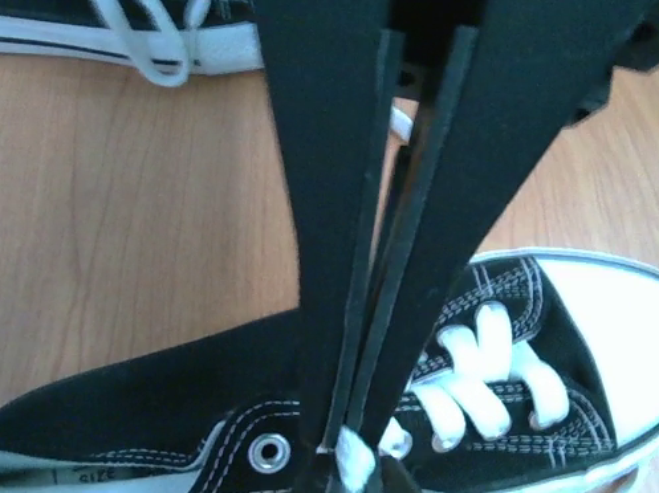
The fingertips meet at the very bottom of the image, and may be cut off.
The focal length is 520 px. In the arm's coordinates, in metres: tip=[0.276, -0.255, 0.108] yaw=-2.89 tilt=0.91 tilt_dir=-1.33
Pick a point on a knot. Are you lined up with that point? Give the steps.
Knot: at (353, 455)
Where the gripper would land if lowered vertically: (357, 489)
Error right in the image ≈ 0.000 m
Error up in the image ≈ 0.003 m
Image right, in the arm's axes = (cos(yaw), sin(yaw)) = (cos(-2.89), sin(-2.89)) = (-0.969, -0.249)
Image up, in the arm's axes = (-sin(yaw), cos(yaw)) = (0.249, -0.969)
Move = error right · image right + error up · image up = 0.000 · (-0.969, -0.249) + 0.003 · (0.249, -0.969) = (0.001, -0.003) m
Target = tip + move = (0.276, -0.255) + (0.001, -0.003) = (0.277, -0.258) m
Length of the move = √(0.001² + (-0.003)²) = 0.003 m
Lined up (within 0.02 m)? 0.003 < 0.02, so yes
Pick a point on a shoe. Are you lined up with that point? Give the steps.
Shoe: at (568, 362)
Where the gripper would land if lowered vertically: (357, 489)
Error right in the image ≈ 0.067 m
Error up in the image ≈ 0.045 m
Image right, in the arm's axes = (cos(yaw), sin(yaw)) = (cos(-2.89), sin(-2.89)) = (-0.969, -0.249)
Image up, in the arm's axes = (-sin(yaw), cos(yaw)) = (0.249, -0.969)
Move = error right · image right + error up · image up = 0.067 · (-0.969, -0.249) + 0.045 · (0.249, -0.969) = (-0.054, -0.060) m
Target = tip + move = (0.276, -0.255) + (-0.054, -0.060) = (0.222, -0.315) m
Length of the move = √((-0.054)² + (-0.060)²) = 0.081 m
Lined up (within 0.02 m)? 0.081 ≥ 0.02, so no
